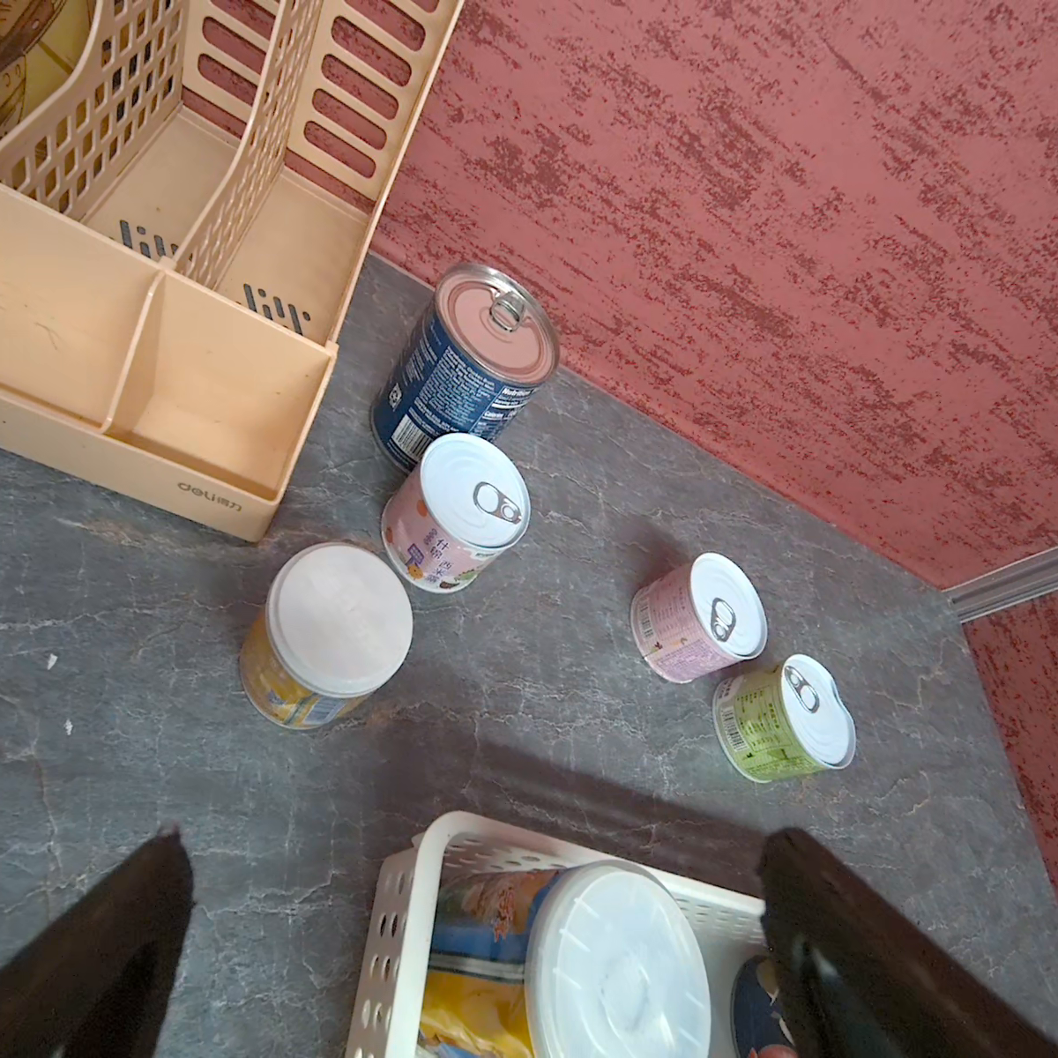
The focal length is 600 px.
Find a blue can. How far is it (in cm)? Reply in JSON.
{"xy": [478, 361], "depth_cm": 33.3}
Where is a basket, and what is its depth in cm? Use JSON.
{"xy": [466, 843], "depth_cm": 23.8}
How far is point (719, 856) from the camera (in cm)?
40.3
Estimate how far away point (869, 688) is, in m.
0.582
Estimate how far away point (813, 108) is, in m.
0.411
